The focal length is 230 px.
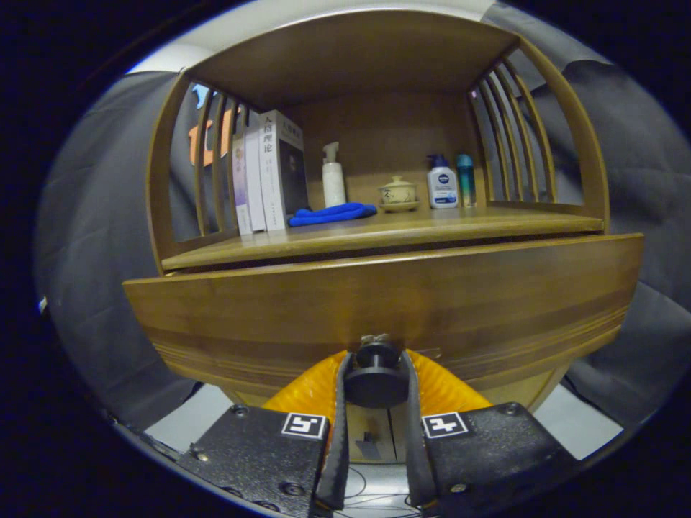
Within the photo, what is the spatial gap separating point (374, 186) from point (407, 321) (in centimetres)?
43.7

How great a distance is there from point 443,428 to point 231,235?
0.43 m

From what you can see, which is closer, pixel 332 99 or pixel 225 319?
pixel 225 319

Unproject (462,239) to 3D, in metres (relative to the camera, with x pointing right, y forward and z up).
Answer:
(0.089, 0.161, 0.018)

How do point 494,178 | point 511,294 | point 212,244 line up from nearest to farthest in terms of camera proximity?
point 511,294
point 212,244
point 494,178

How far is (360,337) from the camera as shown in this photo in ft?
0.48

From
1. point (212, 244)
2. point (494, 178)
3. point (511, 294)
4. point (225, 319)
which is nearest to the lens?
point (511, 294)

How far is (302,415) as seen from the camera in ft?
0.21

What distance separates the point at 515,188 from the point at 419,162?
0.759ft

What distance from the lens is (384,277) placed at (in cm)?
13.4

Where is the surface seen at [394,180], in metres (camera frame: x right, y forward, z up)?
(0.098, 0.456, 0.190)

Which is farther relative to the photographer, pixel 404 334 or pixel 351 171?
pixel 351 171

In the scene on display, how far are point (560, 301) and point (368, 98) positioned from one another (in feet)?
1.97

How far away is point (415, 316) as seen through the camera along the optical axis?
137 millimetres

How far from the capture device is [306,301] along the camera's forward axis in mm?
145

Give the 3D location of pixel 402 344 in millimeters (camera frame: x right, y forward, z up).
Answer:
(37, 142, -66)

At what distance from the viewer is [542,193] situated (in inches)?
9.92

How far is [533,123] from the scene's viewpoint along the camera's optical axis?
0.20 metres

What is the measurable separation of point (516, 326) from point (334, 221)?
31.9 centimetres

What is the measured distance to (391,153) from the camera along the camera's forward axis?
1.560 feet

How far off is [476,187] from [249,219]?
1.636 ft

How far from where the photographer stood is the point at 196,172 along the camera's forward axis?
28.4 cm

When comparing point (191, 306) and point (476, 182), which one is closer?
point (191, 306)
